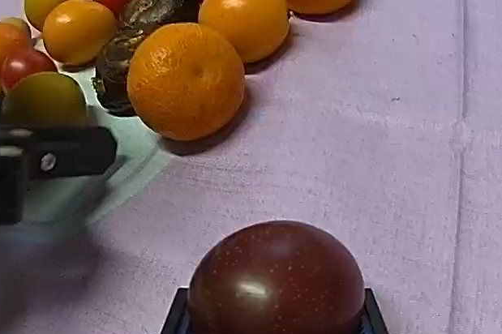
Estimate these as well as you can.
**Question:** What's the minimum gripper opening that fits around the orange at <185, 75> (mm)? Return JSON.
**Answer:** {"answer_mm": 43}

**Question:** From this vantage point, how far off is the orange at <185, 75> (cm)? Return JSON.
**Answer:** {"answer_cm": 17}

